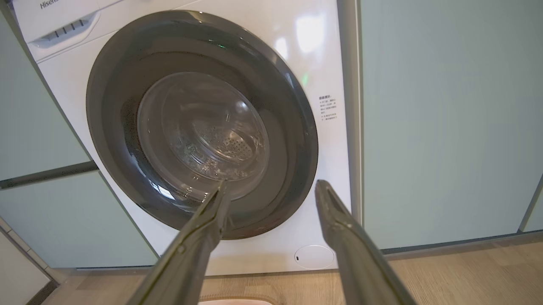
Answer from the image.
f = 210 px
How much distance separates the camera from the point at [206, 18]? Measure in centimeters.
35 cm, roughly.
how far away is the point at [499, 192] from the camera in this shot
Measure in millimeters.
It's about 472 mm away.
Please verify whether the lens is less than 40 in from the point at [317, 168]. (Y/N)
Y
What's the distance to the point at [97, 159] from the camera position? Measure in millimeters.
About 518 mm.
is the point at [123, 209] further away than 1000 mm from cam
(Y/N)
N
